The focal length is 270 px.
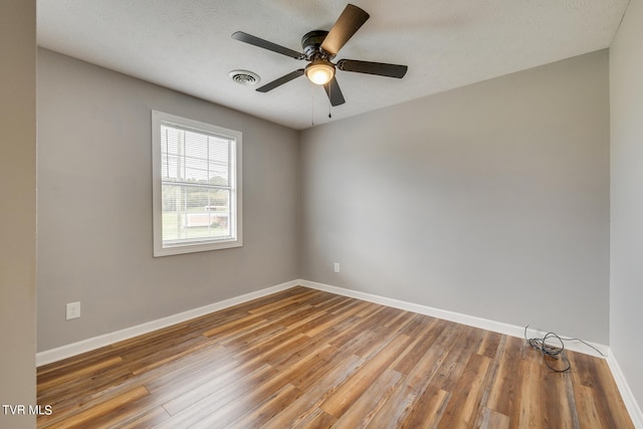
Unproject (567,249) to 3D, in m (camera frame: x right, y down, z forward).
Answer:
(2.16, 0.31, 2.37)

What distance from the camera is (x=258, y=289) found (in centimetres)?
381

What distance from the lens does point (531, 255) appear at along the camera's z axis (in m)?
2.53

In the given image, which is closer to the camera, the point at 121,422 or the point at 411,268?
the point at 121,422

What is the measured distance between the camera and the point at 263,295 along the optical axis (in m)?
3.85

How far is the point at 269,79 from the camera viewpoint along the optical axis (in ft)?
8.95

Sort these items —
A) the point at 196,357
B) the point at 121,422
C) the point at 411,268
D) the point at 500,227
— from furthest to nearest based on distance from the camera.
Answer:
the point at 411,268 > the point at 500,227 > the point at 196,357 > the point at 121,422

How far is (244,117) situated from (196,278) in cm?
216

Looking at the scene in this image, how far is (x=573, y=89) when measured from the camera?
2.33 meters

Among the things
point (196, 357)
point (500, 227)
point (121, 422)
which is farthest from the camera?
point (500, 227)

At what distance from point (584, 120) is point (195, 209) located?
3.90 metres

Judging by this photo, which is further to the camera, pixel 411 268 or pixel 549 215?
pixel 411 268

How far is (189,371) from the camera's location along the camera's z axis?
2.06 m

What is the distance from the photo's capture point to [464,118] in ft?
9.47

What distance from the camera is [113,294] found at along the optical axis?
252cm

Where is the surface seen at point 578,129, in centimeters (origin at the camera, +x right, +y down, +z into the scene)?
(220, -73, 231)

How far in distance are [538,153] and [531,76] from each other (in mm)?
713

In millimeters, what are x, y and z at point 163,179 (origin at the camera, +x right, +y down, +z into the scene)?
(-1681, -374, 2869)

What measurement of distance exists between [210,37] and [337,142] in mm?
2219

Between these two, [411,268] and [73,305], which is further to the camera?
[411,268]

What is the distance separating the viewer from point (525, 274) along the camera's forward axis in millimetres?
2561

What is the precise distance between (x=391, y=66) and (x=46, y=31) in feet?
8.26

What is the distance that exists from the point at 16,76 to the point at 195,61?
1.76 m
